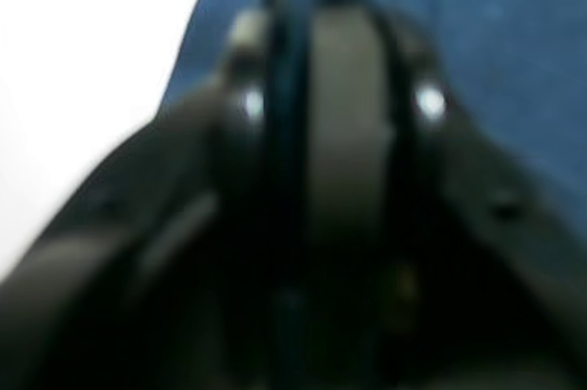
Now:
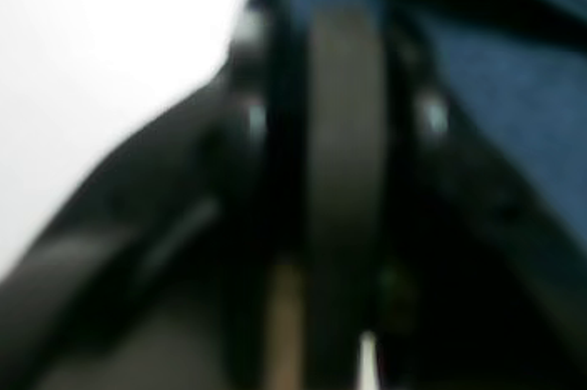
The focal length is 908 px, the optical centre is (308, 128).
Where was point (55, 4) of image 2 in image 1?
[26, 179]
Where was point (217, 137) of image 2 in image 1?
on the gripper
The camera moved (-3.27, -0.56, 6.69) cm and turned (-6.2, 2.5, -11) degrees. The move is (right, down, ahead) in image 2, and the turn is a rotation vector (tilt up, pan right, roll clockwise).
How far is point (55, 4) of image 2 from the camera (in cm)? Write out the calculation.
Same point in image 1: (26, 179)
Lens distortion: small
Without the rotation = (26, 179) rotated by (6.2, -2.5, 11) degrees = (-14, 22)
Shift in x = -14 − 55 = -69 px
Pixels from centre = -14 − 308 = -322 px
Depth = (focal length × move right − pixels from centre × move ahead) / shift = (908 × (-3.27) − (-322) × 6.69) / (-69) = (-2969.16 − (-2154.18)) / (-69) = -814.98 / (-69) = 11.8 cm
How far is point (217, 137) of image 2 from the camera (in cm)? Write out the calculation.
Same point in image 1: it moves with the camera, so can't triangulate
Depth ≈ 9.4 cm
